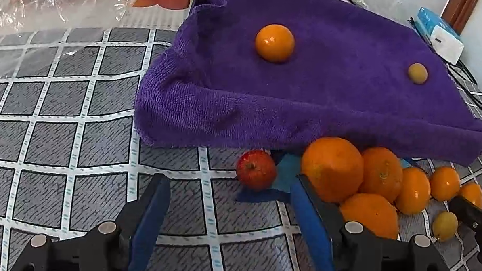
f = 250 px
Q: Could you estimate how far the round orange fruit at (331, 162) is from the camera?
A: 12.6 cm
Q: Could you estimate how far the small red apple is from the camera?
A: 13.1 cm
Q: Could you estimate how far the purple fluffy towel is from the camera?
A: 13.1 cm
Q: I'd like to know the width of the small red apple.
A: 2.2 cm
